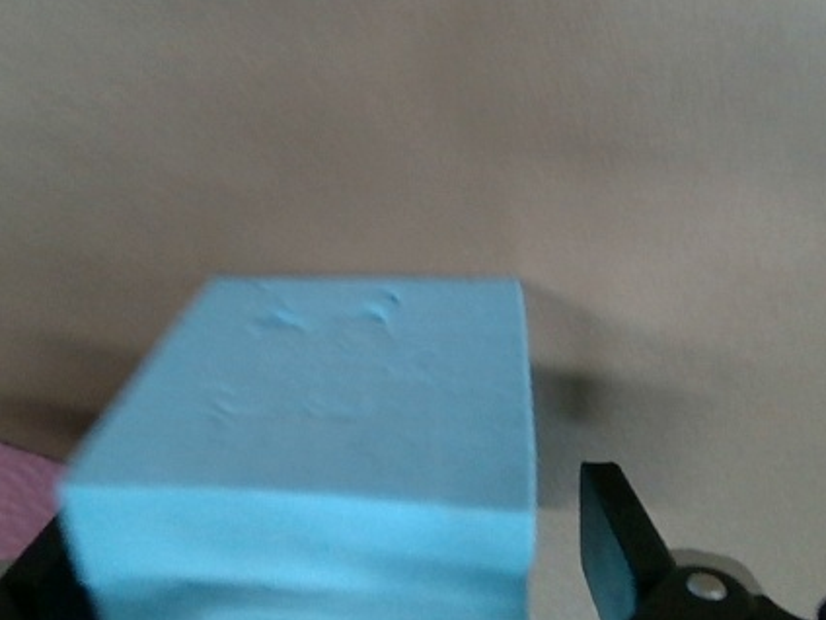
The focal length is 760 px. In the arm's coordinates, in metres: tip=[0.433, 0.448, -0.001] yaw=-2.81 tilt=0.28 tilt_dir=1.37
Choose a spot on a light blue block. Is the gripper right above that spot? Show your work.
Light blue block: at (316, 486)
Where the gripper would land: (358, 478)
Error right in the picture ≈ 0.007 m (measured in the arm's xy plane; from this camera angle, the point appears left of the landing spot)
Error up in the picture ≈ 0.046 m
Picture right, in the arm's axes = (cos(yaw), sin(yaw)) = (cos(-2.81), sin(-2.81)) = (-0.946, -0.326)
Picture up, in the arm's axes = (-sin(yaw), cos(yaw)) = (0.326, -0.946)
Move = error right × picture right + error up × picture up = 0.007 × (-0.946, -0.326) + 0.046 × (0.326, -0.946) = (0.008, -0.046) m
New position = tip + move = (0.433, 0.448) + (0.008, -0.046) = (0.441, 0.402) m
Distance to move = √(0.008² + (-0.046)²) = 0.047 m
Lined up (within 0.02 m)? 0.047 ≥ 0.02, so no
